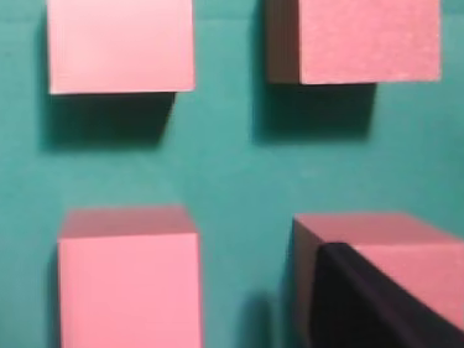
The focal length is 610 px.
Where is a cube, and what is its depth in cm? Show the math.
Position in the image: (128, 260)
Opposite edges: (60, 296), (200, 291)
Size in the image = sqrt((200 - 60)^2 + (296 - 291)^2) = 140 px
Physical size ≈ 2.9 cm
Depth = focal length * physical size / size in the image = 610 * 2.9 / 140 = 12.6 cm
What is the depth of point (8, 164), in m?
0.155
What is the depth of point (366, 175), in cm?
15.9
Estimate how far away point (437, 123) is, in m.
0.160
